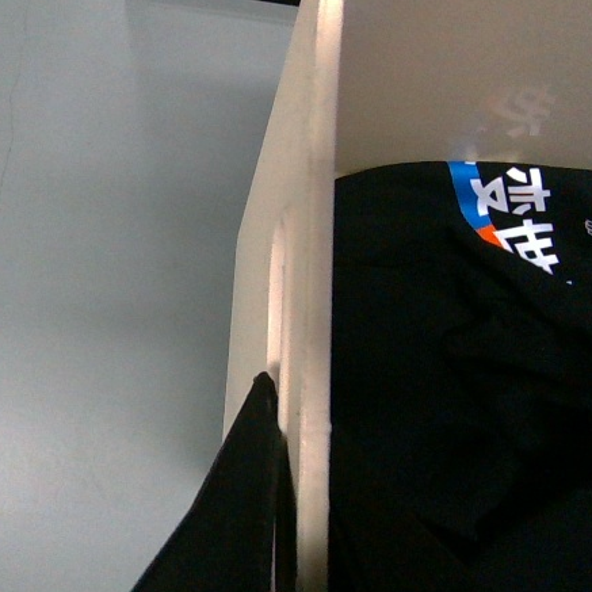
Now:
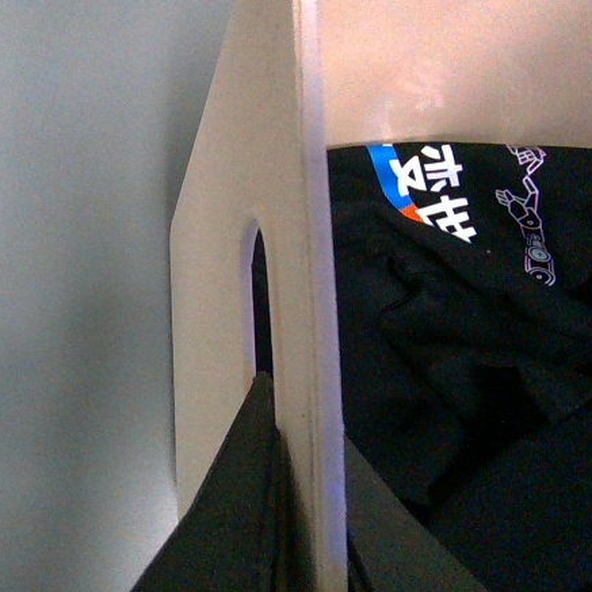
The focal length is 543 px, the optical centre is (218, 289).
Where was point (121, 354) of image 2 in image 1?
hidden
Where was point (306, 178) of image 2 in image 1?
moved
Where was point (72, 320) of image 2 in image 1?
hidden
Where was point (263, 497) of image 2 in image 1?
on the gripper
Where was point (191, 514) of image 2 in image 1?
on the gripper
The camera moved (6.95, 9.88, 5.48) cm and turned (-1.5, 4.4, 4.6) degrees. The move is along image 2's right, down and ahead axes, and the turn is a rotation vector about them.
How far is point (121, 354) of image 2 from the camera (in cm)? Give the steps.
In image 1: hidden, so can't triangulate
Estimated depth ≈ 30.2 cm
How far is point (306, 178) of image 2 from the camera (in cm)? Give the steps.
In image 1: it moved, so can't triangulate
Estimated depth ≈ 6.6 cm
